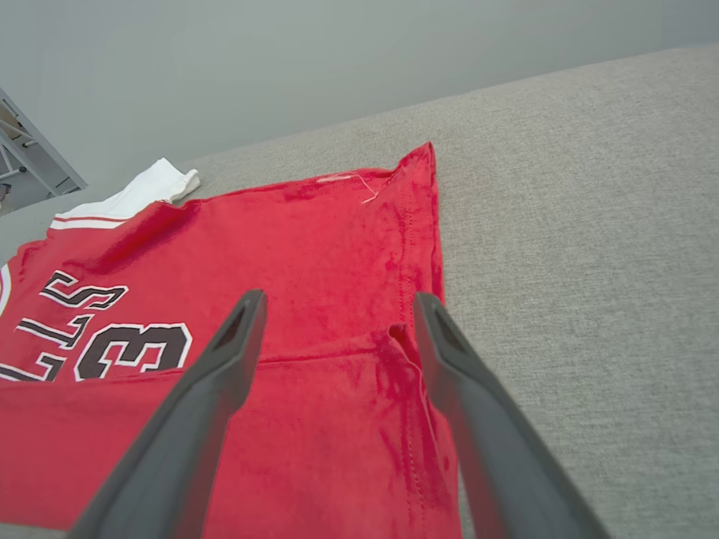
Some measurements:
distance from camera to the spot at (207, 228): 28.2 cm.
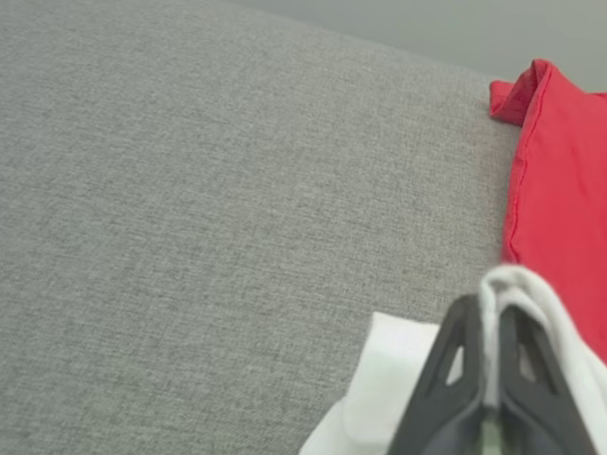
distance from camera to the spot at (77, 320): 19.5 cm.
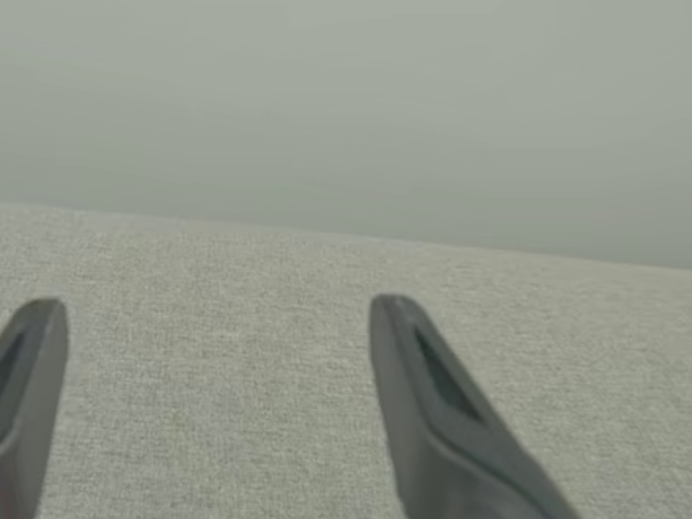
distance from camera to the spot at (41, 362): 8.6 cm.
